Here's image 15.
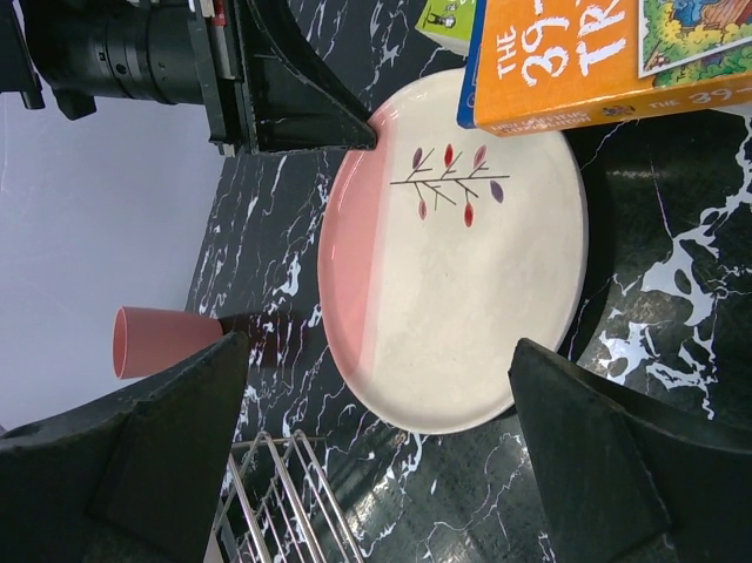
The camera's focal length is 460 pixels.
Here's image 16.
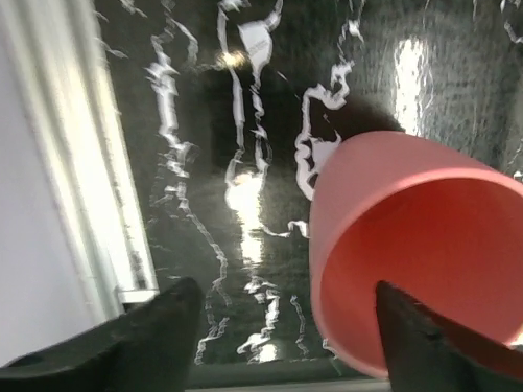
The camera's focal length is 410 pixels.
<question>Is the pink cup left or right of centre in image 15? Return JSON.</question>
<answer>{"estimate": "left"}</answer>
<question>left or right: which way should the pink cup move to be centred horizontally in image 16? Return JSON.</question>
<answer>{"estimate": "left"}</answer>
